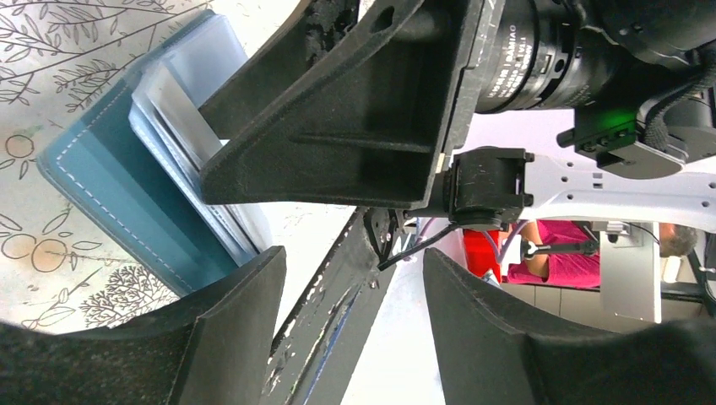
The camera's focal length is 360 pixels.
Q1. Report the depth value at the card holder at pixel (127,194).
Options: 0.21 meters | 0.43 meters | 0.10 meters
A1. 0.10 meters

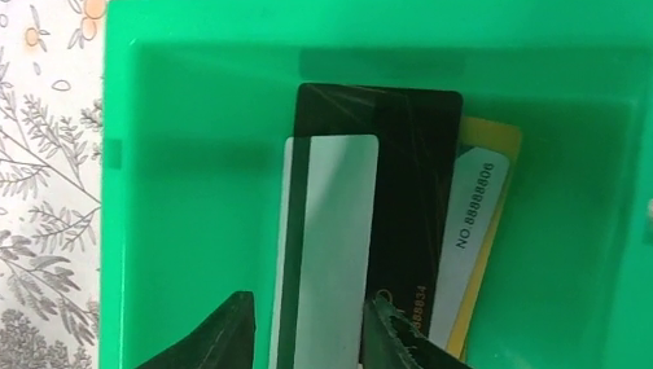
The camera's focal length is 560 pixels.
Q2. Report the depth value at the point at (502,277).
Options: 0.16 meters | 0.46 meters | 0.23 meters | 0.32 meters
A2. 0.16 meters

